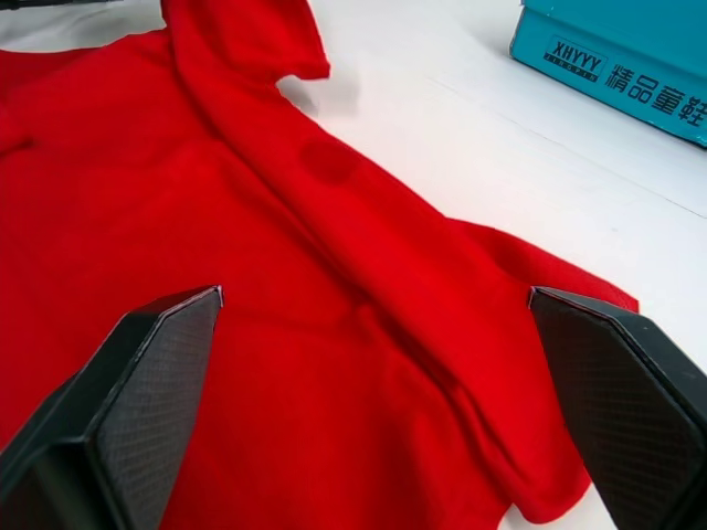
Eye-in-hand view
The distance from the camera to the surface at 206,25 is 32 centimeters.
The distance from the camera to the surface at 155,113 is 29 centimeters.
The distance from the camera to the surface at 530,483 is 15 centimeters.
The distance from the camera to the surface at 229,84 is 31 centimeters.
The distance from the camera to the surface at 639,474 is 6 centimeters.
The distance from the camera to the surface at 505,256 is 23 centimeters.
